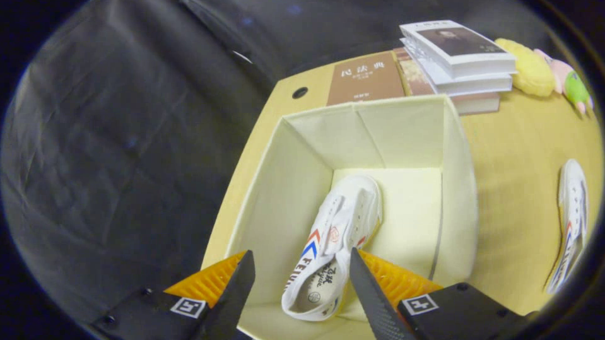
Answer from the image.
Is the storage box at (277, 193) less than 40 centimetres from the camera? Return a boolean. true
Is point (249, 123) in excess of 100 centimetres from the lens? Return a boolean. false
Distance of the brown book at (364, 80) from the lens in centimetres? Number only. 43
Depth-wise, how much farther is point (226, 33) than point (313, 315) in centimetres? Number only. 46
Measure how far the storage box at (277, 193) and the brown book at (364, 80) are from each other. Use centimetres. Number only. 37
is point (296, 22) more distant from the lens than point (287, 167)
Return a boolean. true
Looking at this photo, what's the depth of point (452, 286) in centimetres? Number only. 6
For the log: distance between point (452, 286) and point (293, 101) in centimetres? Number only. 65
